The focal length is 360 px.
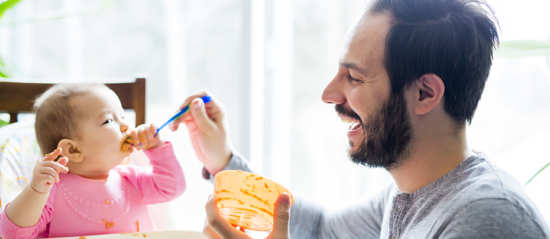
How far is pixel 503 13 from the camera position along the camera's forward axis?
55.6 inches

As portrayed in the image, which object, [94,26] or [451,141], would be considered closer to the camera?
[451,141]

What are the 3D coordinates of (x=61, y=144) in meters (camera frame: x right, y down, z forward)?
(-0.55, 0.07, 0.92)

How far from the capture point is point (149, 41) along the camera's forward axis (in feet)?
6.34

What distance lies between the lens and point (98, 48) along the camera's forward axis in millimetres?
1936

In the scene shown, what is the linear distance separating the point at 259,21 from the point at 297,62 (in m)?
0.30

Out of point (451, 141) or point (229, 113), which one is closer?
point (451, 141)

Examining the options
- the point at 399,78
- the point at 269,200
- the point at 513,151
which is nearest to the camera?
the point at 269,200

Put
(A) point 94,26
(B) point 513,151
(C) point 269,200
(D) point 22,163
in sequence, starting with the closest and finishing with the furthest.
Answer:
1. (C) point 269,200
2. (D) point 22,163
3. (B) point 513,151
4. (A) point 94,26

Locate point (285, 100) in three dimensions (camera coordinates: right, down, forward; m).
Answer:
(0.06, -0.11, 1.96)

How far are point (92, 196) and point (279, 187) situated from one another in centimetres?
60

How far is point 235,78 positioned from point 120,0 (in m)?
0.73

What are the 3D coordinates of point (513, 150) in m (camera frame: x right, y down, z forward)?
(1.01, 0.13, 1.51)

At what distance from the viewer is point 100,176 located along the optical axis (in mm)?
1020

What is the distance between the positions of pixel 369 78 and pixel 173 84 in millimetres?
1347

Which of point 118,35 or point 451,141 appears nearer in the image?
point 451,141

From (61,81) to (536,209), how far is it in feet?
4.21

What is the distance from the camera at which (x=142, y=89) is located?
116 centimetres

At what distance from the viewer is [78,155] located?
94cm

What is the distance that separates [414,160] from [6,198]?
1076 mm

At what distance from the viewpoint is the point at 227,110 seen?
6.59 ft

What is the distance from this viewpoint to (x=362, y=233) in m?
1.07

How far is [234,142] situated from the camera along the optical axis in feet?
6.65
